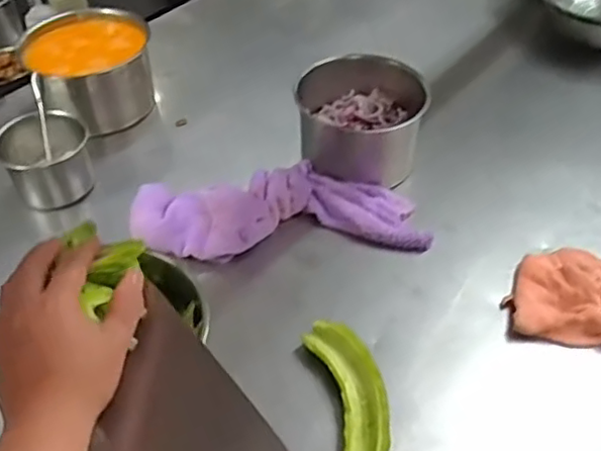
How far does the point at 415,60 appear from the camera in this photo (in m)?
1.29

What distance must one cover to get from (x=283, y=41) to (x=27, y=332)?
1048 mm

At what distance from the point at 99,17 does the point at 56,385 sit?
2.363ft

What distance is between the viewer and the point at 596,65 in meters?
1.12

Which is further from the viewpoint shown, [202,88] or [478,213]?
[202,88]

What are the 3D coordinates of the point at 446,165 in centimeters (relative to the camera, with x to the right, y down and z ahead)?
(19.4, -8.0, 84.4)

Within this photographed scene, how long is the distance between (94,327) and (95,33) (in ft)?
2.21

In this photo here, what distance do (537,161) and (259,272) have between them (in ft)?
1.32

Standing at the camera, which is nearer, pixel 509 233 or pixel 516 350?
pixel 516 350

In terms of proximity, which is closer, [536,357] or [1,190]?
[536,357]

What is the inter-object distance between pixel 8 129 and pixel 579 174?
0.76 m

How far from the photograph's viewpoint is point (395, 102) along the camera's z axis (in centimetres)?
90.9

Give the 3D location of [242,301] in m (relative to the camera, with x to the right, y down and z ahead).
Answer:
(-0.067, 0.089, 0.739)

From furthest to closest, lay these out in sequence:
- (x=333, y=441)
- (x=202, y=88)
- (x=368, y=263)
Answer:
(x=202, y=88) → (x=368, y=263) → (x=333, y=441)

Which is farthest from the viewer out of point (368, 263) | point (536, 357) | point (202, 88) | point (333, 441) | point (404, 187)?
point (202, 88)

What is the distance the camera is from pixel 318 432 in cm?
60.6

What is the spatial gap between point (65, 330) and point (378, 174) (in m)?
0.52

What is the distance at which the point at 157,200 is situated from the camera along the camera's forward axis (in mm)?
803

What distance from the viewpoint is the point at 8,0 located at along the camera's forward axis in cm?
128.8

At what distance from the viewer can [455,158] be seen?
84.4 centimetres

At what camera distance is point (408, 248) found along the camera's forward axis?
2.555ft

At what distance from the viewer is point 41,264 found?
465 mm

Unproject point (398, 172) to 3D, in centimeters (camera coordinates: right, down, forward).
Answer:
(13.1, -7.1, 85.0)
